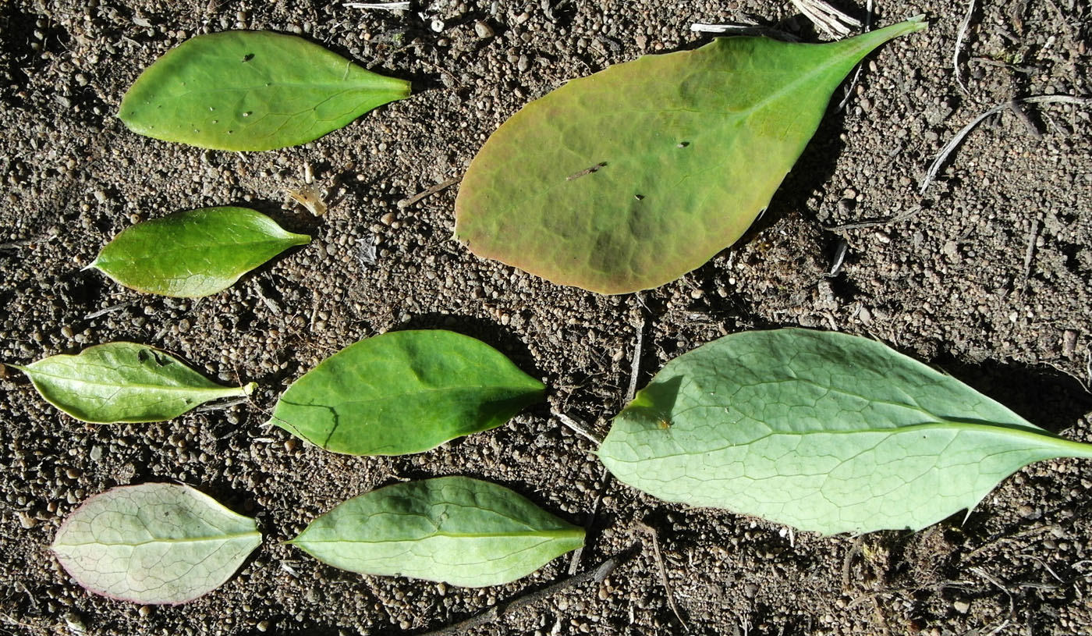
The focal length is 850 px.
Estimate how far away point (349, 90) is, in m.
0.120
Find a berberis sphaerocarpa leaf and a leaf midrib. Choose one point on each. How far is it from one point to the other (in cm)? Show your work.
Berberis sphaerocarpa leaf: pixel (652, 158), depth ≈ 11.4 cm
Leaf midrib: pixel (167, 541), depth ≈ 12.4 cm
Offset in the image plane ≈ 8.8 cm
Depth offset = 12.4 - 11.4 = 1.0 cm
Straight-line distance = √(offset in the image plane² + depth offset²) = √(8.8² + 1.0²) = 8.9 cm
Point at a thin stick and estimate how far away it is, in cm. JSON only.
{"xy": [636, 363], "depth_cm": 12.2}
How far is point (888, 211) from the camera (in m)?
0.118
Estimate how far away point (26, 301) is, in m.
0.125
